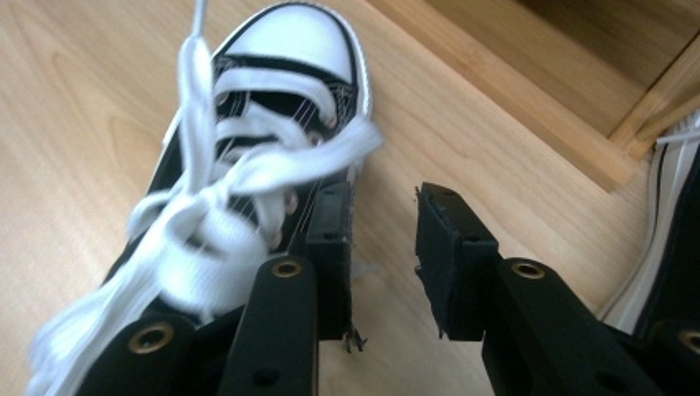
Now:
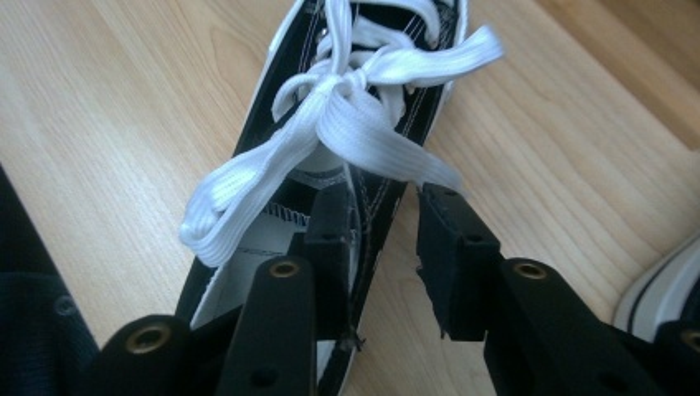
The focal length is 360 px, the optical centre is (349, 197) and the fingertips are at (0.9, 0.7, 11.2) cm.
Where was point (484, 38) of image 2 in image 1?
[359, 129]
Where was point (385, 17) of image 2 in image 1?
[276, 101]
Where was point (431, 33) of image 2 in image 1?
[325, 114]
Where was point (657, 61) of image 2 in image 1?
[562, 110]
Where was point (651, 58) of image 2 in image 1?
[556, 108]
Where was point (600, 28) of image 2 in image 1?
[505, 83]
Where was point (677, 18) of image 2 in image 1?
[574, 69]
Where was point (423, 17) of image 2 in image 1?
[313, 100]
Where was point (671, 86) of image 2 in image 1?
[578, 133]
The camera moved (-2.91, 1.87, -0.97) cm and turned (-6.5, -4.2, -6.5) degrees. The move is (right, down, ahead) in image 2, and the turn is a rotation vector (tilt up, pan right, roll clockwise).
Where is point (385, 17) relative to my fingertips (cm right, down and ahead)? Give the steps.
Same point in image 1: (276, 101)
Lens distortion: small
Without the rotation = (276, 101) rotated by (6.5, 4.2, 6.5) degrees = (315, 51)
Parallax in x = 315 − 385 = -70 px
Pixels from centre = 315 − 349 = -34 px
Depth = (focal length × move right − pixels from centre × move ahead) ÷ parallax = (360 × (-2.91) − (-34) × (-0.97)) ÷ (-70) = (-1047.6 − 32.98) ÷ (-70) = -1080.58 ÷ (-70) = 15.4 cm
Right of the camera = (x − centre x) × depth ÷ focal length = (385 − 349) × 15.4 ÷ 360 = 1.5 cm
Down from the camera = (y − centre y) × depth ÷ focal length = (17 − 197) × 15.4 ÷ 360 = -7.7 cm
From the fingertips = (right, down, depth) − fingertips = (1.5, -7.7, 15.4) − (0.9, 0.7, 11.2) = (0.6, -8.4, 4.2) cm
Between the fingers? no
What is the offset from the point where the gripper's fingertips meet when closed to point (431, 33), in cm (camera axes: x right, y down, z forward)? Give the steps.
Same point in image 1: (325, 114)
Lens distortion: small
Without the rotation = (325, 114) rotated by (6.5, 4.2, 6.5) degrees = (363, 69)
Parallax in x = 363 − 431 = -68 px
Pixels from centre = 363 − 349 = 14 px
Depth = (focal length × move right − pixels from centre × move ahead) ÷ parallax = (360 × (-2.91) − 14 × (-0.97)) ÷ (-68) = (-1047.6 − (-13.58)) ÷ (-68) = -1034.02 ÷ (-68) = 15.2 cm
Right of the camera = (x − centre x) × depth ÷ focal length = (431 − 349) × 15.2 ÷ 360 = 3.5 cm
Down from the camera = (y − centre y) × depth ÷ focal length = (33 − 197) × 15.2 ÷ 360 = -6.9 cm
From the fingertips = (right, down, depth) − fingertips = (3.5, -6.9, 15.2) − (0.9, 0.7, 11.2) = (2.6, -7.6, 4.0) cm
Between the fingers? no
